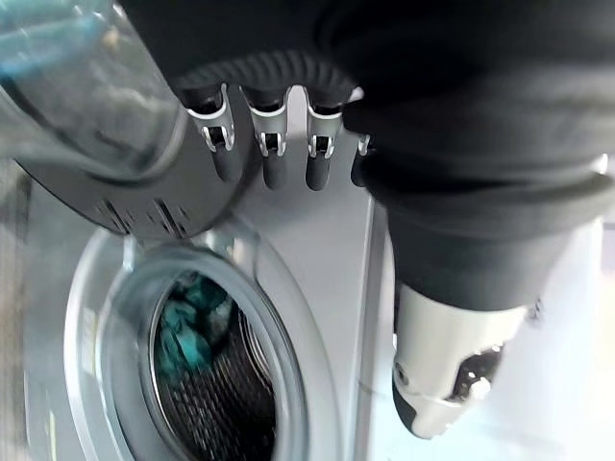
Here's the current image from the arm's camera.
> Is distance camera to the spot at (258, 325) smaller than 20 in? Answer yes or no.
yes
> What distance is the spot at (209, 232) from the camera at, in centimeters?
approximately 34.0 cm
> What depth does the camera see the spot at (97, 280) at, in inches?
approximately 17.8 in
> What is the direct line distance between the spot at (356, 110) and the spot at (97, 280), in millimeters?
approximately 520 mm
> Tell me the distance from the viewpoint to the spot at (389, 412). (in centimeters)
approximately 24.4 cm
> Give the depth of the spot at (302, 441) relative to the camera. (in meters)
approximately 0.285 m
